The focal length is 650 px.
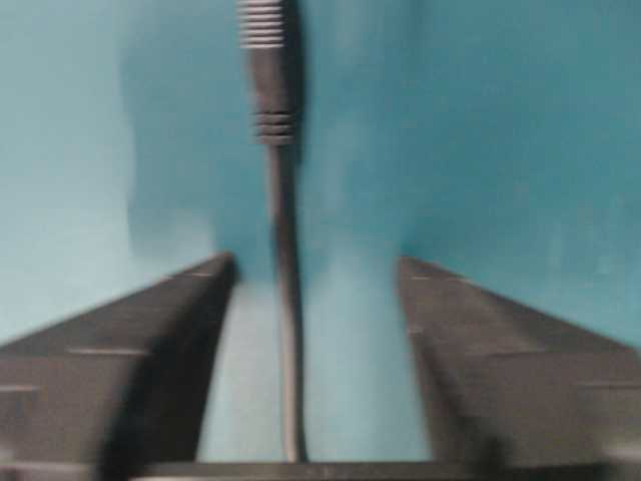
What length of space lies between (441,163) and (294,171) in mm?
35

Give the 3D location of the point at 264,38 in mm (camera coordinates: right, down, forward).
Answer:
(-11, -46, 140)

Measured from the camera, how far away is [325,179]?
0.159 m

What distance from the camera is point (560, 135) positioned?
0.153 meters

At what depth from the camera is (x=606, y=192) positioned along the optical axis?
0.158 m

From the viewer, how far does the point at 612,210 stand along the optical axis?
160 mm

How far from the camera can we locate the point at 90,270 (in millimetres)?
170

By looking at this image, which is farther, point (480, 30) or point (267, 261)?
point (267, 261)

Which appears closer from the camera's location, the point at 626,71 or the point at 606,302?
the point at 626,71

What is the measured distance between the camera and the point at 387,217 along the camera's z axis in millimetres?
163

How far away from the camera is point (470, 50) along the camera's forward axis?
14.6 cm

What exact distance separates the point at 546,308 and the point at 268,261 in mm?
74

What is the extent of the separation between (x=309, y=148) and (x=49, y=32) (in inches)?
2.54

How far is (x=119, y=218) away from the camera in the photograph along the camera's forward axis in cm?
16.4

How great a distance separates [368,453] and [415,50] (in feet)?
0.374

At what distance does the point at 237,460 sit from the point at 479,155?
0.368 ft

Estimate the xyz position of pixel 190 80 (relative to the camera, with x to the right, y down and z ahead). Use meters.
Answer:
(-0.029, -0.039, 0.150)

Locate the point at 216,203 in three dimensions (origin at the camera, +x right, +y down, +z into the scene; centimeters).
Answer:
(-2.5, -1.1, 16.2)

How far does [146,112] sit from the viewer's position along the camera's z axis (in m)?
0.154
